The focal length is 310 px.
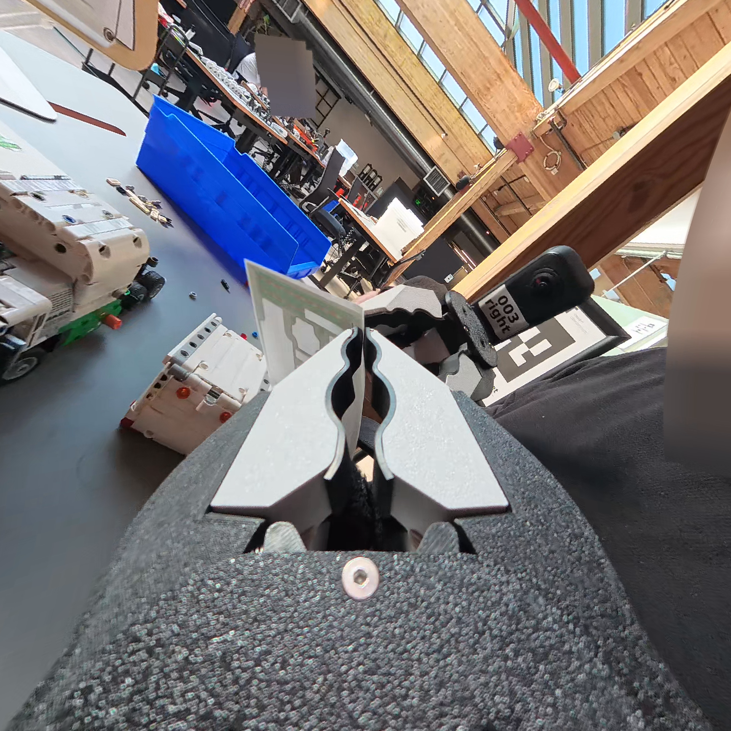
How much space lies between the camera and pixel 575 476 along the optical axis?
0.276m

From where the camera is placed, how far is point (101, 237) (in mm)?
187

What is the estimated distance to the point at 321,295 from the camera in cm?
14.3

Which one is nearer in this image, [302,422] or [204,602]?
[204,602]

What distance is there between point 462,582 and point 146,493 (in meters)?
0.231

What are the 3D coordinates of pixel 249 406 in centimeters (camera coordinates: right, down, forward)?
(-3.4, 1.2, 9.1)

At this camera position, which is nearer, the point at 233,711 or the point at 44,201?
the point at 233,711

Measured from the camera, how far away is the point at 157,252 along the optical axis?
1.240ft

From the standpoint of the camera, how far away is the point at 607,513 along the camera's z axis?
0.791 feet

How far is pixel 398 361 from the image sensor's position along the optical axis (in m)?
0.111

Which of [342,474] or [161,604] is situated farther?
[342,474]

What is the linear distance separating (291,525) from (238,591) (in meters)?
0.014

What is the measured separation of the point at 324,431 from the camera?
0.270 ft

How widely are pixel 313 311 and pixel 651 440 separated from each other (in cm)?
29.8

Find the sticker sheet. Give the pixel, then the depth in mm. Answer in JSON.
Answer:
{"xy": [304, 316], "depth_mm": 155}

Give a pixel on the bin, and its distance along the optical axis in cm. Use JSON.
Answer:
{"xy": [221, 190], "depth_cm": 46.7}

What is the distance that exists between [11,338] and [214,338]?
0.122 meters

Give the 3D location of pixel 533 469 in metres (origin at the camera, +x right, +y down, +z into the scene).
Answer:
(0.040, 0.025, 0.073)

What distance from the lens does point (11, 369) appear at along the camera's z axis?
18.0 cm
